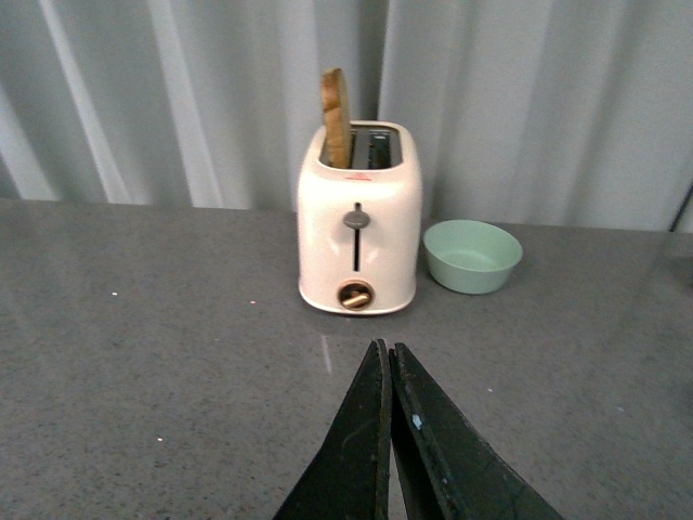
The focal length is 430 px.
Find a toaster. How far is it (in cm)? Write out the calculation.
Pixel: (360, 211)
Edge pixels: (298, 218), (420, 218)
Size in pixels = 420 − 298 = 122 px
Physical size ≈ 12.3 cm
Distance from the camera = focal length × physical size ÷ size in pixels = 430 × 12.3 ÷ 122 = 43.4 cm
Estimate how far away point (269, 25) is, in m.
0.565
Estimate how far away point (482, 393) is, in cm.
40.4
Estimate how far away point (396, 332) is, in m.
0.476
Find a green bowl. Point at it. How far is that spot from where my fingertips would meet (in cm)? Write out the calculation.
Where the fingertips would meet: pixel (383, 357), depth ≈ 10.2 cm
Green bowl: pixel (472, 255), depth ≈ 59.5 cm
Ahead = object depth − fingertip depth = 59.5 − 10.2 = 49.3 cm
Right of the fingertips ≈ 16.5 cm
Down from the fingertips ≈ -3.7 cm
Total distance = √(ahead² + right² + down²) = √(49.3² + 16.5² + (-3.7)²) = 52.1 cm
